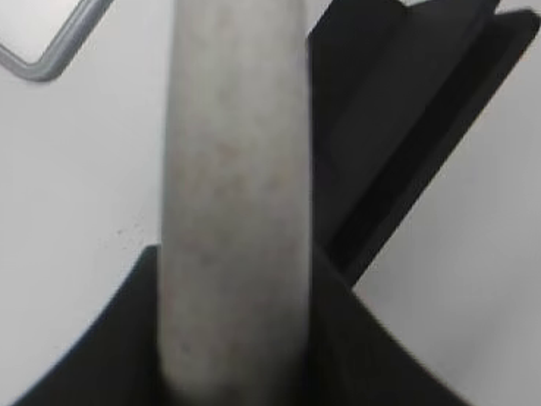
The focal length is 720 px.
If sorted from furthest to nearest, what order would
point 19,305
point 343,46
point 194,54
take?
point 19,305
point 343,46
point 194,54

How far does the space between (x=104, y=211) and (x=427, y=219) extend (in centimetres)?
15.5

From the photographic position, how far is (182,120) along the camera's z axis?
0.083m

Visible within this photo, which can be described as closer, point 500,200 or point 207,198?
point 207,198

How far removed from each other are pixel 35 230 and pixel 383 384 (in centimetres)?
29.3

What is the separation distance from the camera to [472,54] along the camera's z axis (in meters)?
0.231

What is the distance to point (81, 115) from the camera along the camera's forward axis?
0.335m

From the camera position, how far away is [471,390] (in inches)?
14.60

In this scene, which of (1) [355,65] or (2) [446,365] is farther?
(2) [446,365]

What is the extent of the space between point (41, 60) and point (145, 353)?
26.6 cm

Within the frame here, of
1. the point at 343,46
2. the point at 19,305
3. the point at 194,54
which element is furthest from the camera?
the point at 19,305

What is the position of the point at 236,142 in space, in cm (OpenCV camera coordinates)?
(-0.4, -0.7, 8.1)

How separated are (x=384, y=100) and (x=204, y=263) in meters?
0.196

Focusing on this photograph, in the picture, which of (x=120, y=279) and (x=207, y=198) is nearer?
(x=207, y=198)

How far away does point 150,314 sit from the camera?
0.308 ft

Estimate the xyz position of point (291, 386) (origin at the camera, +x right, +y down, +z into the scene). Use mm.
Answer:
(2, 22, 91)

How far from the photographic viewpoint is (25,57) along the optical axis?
0.324m

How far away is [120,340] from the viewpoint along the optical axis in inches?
3.46

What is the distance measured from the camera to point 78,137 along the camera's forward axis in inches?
13.26

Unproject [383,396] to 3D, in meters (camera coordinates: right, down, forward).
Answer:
(0.012, 0.020, 0.078)

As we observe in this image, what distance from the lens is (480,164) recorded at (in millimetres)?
347

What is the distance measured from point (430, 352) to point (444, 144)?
0.567 ft
